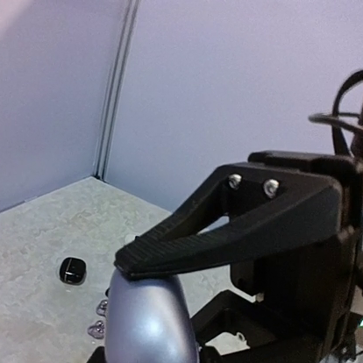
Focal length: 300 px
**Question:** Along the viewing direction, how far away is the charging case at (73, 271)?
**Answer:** Looks like 49.1cm.

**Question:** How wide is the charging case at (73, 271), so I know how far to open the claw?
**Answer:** It's about 4.6cm across.

